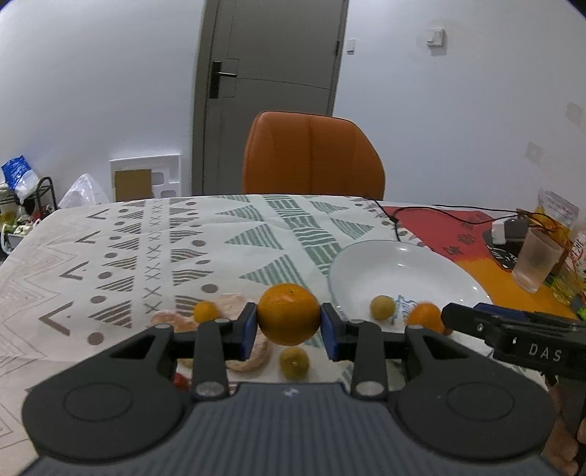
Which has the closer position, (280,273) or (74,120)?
(280,273)

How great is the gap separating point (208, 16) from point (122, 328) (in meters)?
1.678

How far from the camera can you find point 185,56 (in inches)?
47.19

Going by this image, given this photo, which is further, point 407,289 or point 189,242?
point 189,242

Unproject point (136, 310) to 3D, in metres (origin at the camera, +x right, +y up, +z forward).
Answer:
(-0.151, -0.065, 0.232)

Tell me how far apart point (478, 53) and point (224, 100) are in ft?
4.423

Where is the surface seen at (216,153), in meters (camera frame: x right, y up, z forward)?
(-0.455, 0.561, 1.567)

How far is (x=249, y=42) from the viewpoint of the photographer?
1.268 m

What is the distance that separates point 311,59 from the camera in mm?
1430

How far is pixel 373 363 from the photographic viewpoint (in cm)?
7.2

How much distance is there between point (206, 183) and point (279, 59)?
0.913 meters

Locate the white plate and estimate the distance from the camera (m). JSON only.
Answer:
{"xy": [432, 267], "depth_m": 0.329}

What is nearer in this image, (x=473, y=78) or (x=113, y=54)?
(x=473, y=78)

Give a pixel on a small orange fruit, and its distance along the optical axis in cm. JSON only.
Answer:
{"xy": [205, 311], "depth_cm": 23.5}

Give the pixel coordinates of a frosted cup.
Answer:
(535, 260)

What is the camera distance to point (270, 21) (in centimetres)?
122.4

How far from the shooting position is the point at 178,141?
57.30 inches

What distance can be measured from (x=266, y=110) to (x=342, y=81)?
0.526 m

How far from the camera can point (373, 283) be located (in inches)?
12.42

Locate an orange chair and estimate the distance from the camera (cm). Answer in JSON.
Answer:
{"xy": [311, 154], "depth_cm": 81.1}

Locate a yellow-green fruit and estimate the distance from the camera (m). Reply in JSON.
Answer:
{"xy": [294, 363], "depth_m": 0.197}

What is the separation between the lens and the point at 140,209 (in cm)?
42.5
